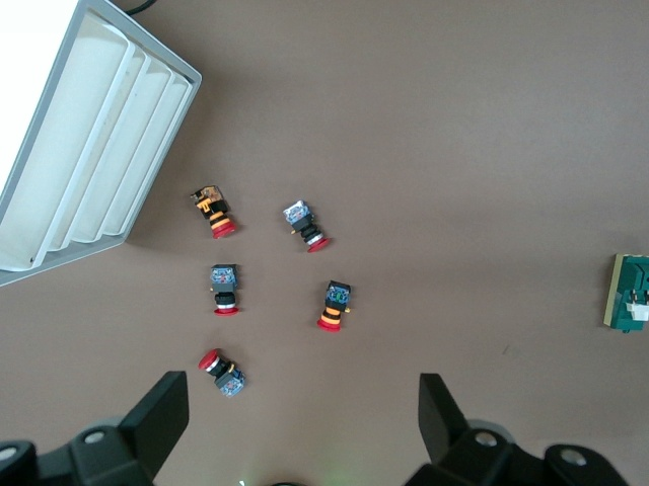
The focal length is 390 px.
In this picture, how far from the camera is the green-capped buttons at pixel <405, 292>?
not in this picture

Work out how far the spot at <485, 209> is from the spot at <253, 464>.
597 mm

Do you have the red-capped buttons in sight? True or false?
true

